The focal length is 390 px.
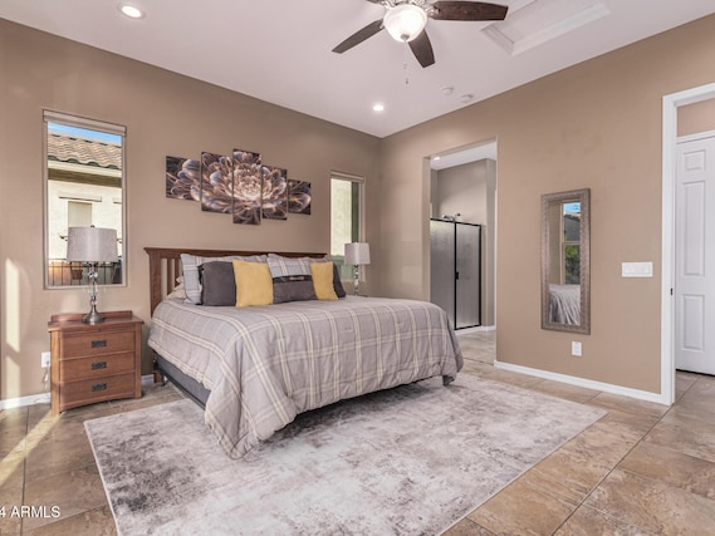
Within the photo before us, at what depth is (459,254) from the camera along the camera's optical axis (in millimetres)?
6473

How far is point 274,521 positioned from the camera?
1629 mm

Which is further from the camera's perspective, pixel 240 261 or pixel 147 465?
pixel 240 261

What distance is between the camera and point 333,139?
16.8ft

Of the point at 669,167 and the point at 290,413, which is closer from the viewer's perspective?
the point at 290,413

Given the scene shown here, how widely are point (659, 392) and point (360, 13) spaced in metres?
3.71

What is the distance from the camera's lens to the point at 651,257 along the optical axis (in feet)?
9.96

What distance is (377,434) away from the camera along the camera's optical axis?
2455 mm

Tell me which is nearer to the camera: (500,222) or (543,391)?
(543,391)

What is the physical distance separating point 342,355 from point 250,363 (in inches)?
25.0

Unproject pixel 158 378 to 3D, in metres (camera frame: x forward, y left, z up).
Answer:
(3.62, 1.80, -1.01)

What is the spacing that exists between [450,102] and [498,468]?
378 cm

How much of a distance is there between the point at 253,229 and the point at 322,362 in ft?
7.81

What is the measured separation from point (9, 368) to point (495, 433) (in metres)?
3.58

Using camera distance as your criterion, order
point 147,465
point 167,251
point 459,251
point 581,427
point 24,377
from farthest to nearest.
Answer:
point 459,251 > point 167,251 > point 24,377 > point 581,427 > point 147,465

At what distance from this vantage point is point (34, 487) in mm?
1915

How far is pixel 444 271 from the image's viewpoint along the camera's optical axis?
6212mm

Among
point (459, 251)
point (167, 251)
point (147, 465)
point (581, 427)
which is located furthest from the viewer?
point (459, 251)

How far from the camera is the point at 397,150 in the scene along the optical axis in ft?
17.8

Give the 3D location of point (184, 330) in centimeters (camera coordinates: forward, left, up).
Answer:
(286, 124, -45)

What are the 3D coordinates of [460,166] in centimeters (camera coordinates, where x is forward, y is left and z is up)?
(700, -188, 185)

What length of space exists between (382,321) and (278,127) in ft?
9.53

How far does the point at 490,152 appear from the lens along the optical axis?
20.7 ft
